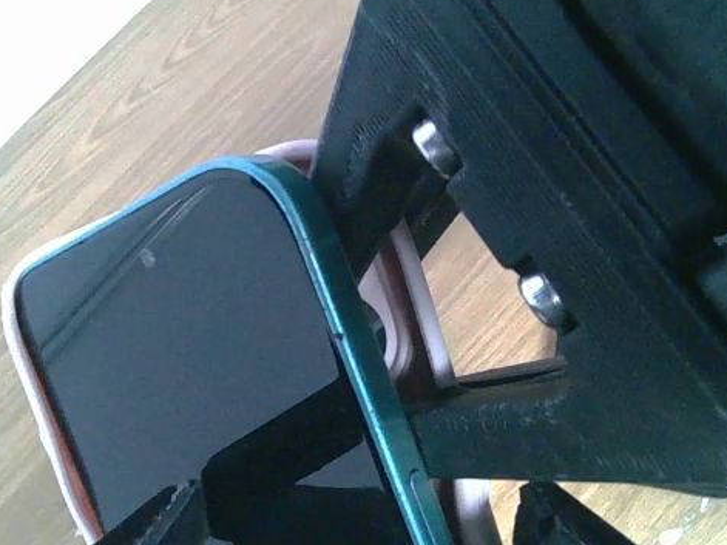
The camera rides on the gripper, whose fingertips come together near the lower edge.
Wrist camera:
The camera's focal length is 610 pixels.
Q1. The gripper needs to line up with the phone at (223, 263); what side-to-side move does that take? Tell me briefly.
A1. Close to 0.7 inches to the left.

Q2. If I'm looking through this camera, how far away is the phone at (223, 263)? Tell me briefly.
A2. Maybe 3.2 inches.

